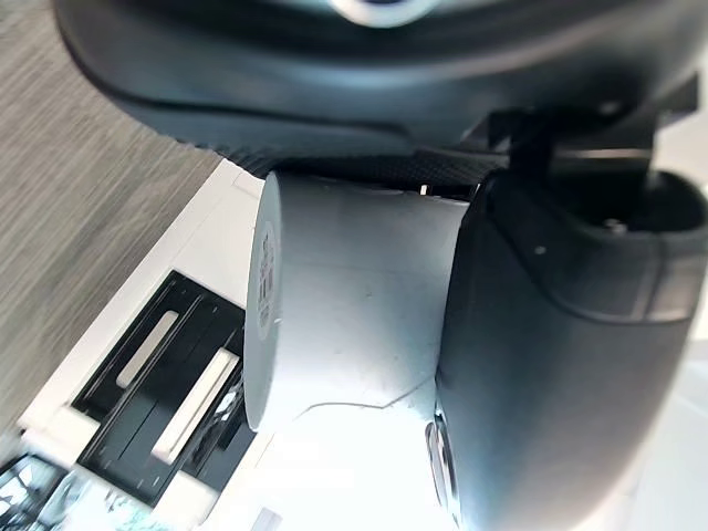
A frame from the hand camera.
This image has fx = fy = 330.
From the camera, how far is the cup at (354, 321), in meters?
0.074 meters

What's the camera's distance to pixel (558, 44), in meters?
0.039 meters

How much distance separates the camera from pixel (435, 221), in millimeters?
83 millimeters

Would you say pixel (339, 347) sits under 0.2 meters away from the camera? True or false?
true

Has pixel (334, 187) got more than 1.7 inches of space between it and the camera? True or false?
true

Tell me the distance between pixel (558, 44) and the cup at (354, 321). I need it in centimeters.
5.7 centimeters

